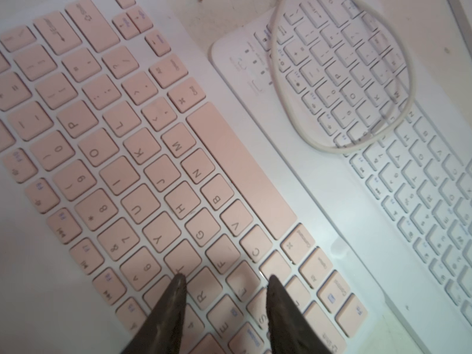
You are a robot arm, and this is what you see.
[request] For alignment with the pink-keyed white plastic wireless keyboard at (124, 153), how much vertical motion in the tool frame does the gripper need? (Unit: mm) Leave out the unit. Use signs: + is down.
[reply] -51
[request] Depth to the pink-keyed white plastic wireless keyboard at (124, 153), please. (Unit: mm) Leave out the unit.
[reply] 101
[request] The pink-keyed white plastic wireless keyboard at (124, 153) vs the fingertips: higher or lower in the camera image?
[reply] higher
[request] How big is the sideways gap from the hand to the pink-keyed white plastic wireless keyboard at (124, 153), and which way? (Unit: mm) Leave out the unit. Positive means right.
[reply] -51
